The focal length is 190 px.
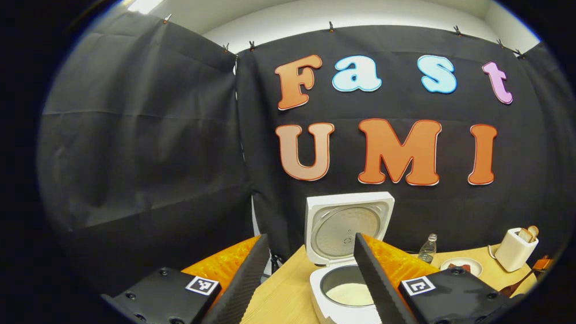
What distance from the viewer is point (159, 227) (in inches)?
22.68

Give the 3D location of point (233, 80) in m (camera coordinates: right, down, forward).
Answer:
(-0.395, -0.634, 1.117)

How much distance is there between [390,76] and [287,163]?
0.748 m

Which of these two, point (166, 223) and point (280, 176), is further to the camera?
point (280, 176)

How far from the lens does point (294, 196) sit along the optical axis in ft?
3.435

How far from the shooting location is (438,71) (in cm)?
53.5

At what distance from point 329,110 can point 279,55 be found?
56.2 cm

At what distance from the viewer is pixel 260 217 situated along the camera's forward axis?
3.786ft

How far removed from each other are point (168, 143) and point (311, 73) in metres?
0.805

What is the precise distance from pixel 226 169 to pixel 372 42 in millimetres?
1128

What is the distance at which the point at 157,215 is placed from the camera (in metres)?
0.584

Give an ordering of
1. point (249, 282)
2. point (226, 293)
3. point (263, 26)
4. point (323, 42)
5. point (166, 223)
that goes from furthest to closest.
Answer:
point (263, 26), point (323, 42), point (166, 223), point (249, 282), point (226, 293)

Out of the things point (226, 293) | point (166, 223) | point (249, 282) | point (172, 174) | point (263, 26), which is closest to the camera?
point (226, 293)

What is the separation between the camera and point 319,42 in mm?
828

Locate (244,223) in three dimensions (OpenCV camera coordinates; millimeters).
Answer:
(-285, 431, 1078)

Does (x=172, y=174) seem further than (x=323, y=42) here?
No

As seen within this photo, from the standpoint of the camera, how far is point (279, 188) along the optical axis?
1.130 meters

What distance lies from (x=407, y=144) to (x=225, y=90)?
3.576 ft

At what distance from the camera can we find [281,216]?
116.2 centimetres

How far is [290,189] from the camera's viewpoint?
41.64 inches

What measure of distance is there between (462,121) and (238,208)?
50.79 inches

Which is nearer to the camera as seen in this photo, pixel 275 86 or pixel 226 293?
pixel 226 293

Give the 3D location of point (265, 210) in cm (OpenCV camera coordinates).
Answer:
(-14.9, 35.4, 115.0)
